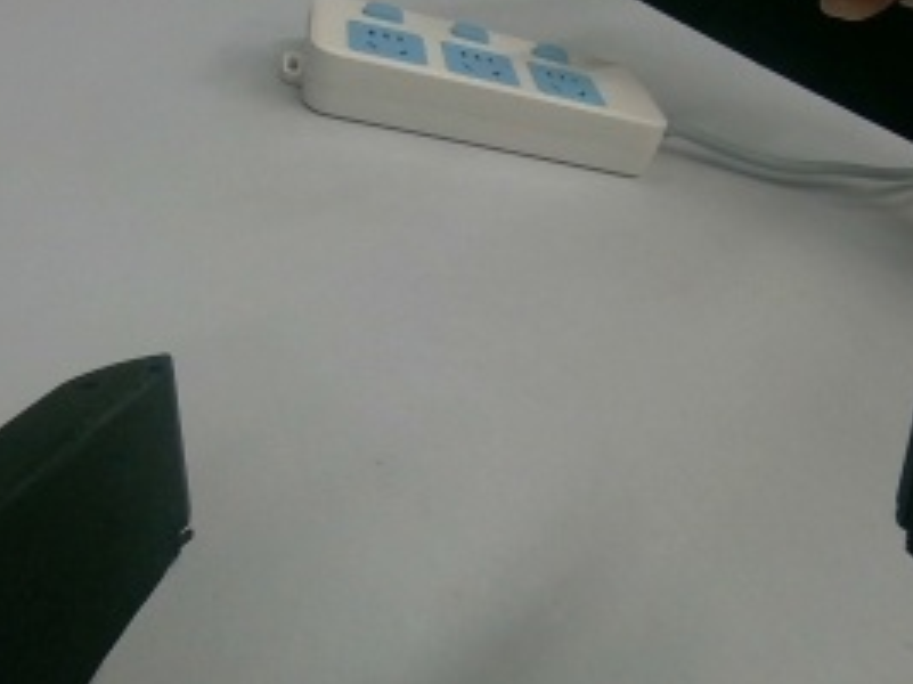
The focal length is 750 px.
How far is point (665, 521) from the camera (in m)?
0.206
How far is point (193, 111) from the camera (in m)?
0.290
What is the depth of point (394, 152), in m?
0.310
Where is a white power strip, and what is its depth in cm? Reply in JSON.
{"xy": [398, 66], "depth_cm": 30.5}
